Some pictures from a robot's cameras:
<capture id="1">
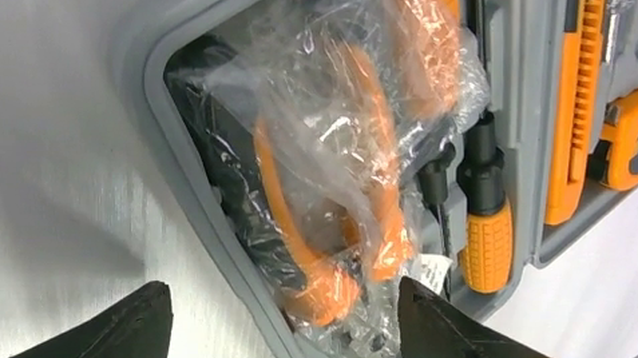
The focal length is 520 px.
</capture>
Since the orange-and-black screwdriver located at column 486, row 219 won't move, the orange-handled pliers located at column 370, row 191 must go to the right in the image to meet it.
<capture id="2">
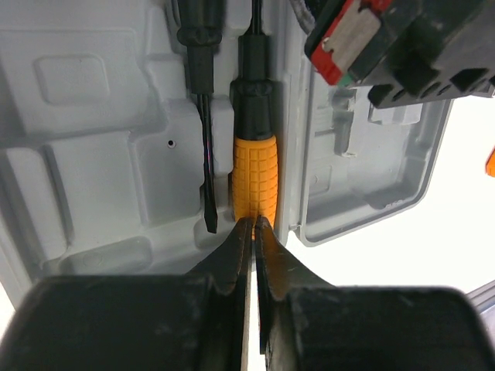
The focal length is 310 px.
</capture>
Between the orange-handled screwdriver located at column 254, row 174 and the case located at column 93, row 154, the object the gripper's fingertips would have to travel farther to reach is the case.
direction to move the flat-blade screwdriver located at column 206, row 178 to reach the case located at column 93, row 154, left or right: left
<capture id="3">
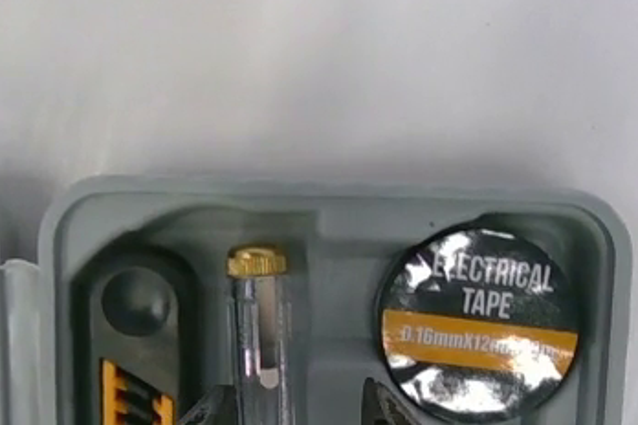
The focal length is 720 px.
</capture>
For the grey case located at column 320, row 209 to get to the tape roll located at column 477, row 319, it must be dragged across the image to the right.
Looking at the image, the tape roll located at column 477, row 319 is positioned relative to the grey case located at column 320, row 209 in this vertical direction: down.
